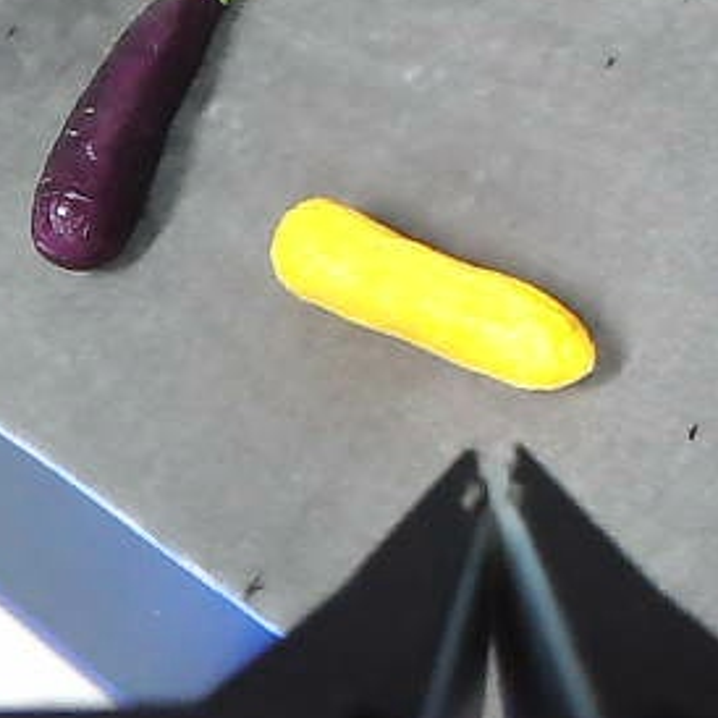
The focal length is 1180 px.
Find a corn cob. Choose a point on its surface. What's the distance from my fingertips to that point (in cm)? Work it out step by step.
Where the fingertips would meet: at (494, 478), depth ≈ 13.4 cm
Corn cob: at (431, 297), depth ≈ 41.2 cm
Ahead = object depth - fingertip depth = 41.2 - 13.4 = 27.8 cm
Right of the fingertips ≈ -2.2 cm
Down from the fingertips ≈ -1.0 cm
Distance = sqrt(ahead^2 + right^2 + down^2) = sqrt(27.8^2 + (-2.2)^2 + (-1.0)^2) = 27.9 cm
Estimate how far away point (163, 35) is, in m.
0.51
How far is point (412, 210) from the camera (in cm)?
47.0
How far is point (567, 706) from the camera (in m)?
0.09
